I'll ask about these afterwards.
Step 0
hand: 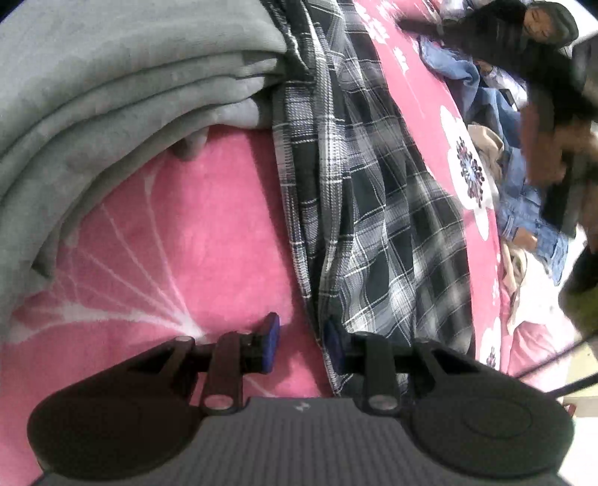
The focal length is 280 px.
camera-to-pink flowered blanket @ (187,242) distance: 10.7cm.
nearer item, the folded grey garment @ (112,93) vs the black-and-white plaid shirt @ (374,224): The folded grey garment.
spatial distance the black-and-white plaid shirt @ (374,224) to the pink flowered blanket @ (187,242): 11.3cm.
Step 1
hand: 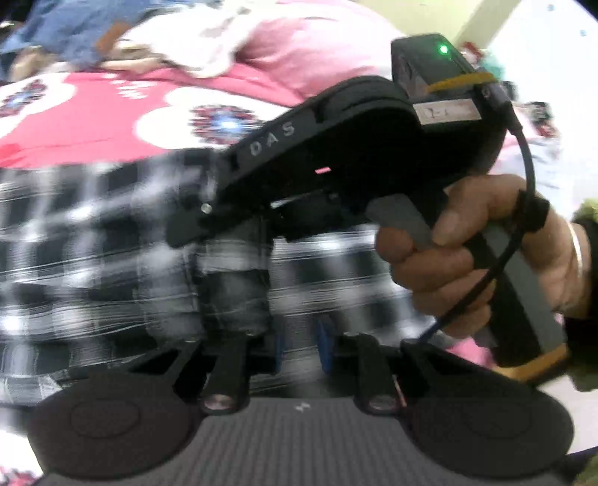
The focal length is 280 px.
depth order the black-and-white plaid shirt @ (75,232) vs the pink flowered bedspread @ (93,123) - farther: The pink flowered bedspread.
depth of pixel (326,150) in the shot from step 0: 13.0cm.
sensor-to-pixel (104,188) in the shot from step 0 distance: 7.9cm.
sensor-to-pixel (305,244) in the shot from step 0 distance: 14.1cm.
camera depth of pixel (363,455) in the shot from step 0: 4.3cm.
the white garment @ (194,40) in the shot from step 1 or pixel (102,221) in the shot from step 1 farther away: The white garment @ (194,40) in the shot from step 1.
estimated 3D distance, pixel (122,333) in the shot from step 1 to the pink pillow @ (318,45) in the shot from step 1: 53.0cm.
